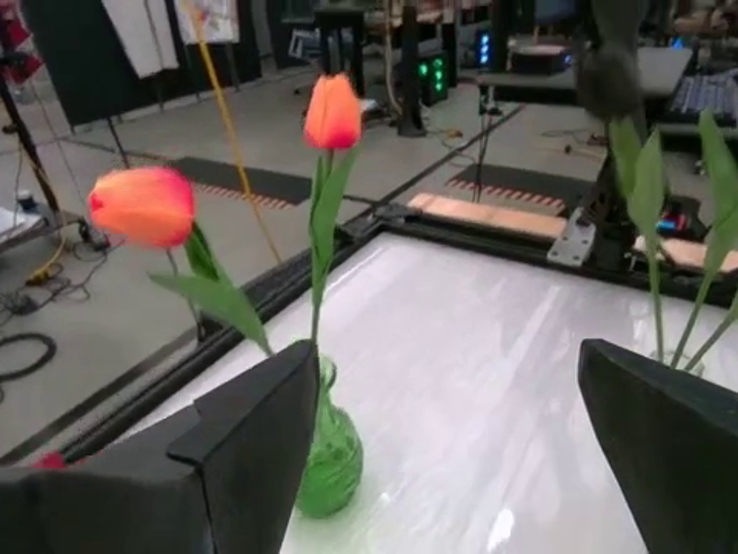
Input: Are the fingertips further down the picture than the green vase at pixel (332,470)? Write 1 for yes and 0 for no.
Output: 0.
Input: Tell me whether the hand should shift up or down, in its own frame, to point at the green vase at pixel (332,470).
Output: Down.
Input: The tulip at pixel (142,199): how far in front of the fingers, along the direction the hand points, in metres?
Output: About 0.119 m.
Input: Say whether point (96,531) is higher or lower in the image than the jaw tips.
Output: Lower.
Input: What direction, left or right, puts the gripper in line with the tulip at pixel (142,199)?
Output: Left.
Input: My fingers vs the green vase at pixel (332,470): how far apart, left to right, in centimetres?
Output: Left 6.5 cm.
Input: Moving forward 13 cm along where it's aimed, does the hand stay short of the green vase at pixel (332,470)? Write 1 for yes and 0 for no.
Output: 1
